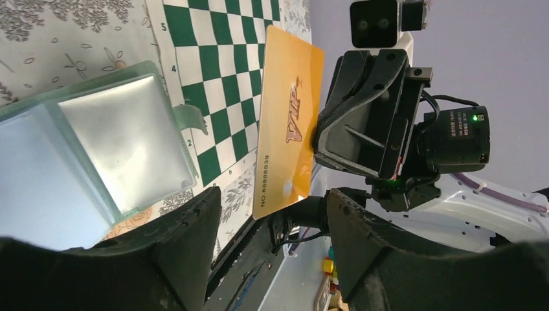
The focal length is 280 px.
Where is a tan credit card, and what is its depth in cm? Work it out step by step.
Position in the image: (294, 59)
Opposite edges: (282, 209), (295, 37)
Size in pixels = sqrt((295 - 282)^2 + (209 - 37)^2) = 172 px
Real size: about 8.6 cm
Depth = focal length * real size / size in pixels = 280 * 8.6 / 172 = 14.0 cm
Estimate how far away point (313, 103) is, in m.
0.15
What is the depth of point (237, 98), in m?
0.38
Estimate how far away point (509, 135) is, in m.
0.64
